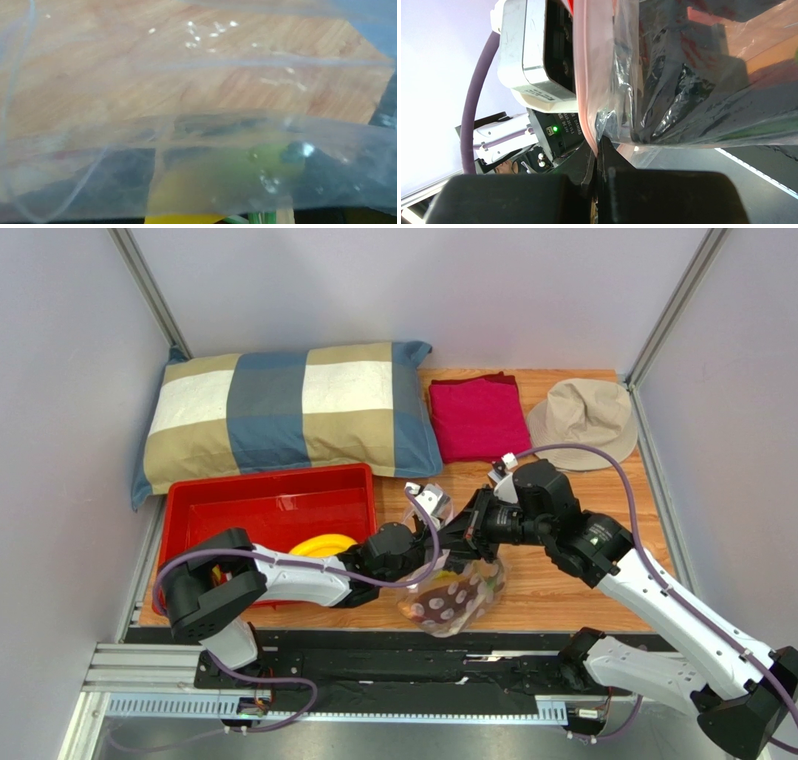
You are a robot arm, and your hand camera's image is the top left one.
Q: Compute the norm of the vector from the spot at pixel (158, 68) to the spot at pixel (205, 75). Answer in centimetres. Just the number.
A: 3.7
Q: Where along the depth axis is the spot at pixel (225, 80), counting from the camera, in centimetres? Just the number.
A: 24.8
Q: Distance of the spot at pixel (214, 79) from the lens, in centimetres? Just the number.
A: 24.9
Q: Need depth of the spot at pixel (158, 68) from the camera. Answer in centimetres. Just the number.
A: 25.6
Q: Looking at this photo, what's the depth of the spot at pixel (185, 80), in centimetres? Just the number.
A: 25.1
Q: From this vantage point, how far off is the spot at pixel (223, 56), in centimetres? Just the number.
A: 25.8
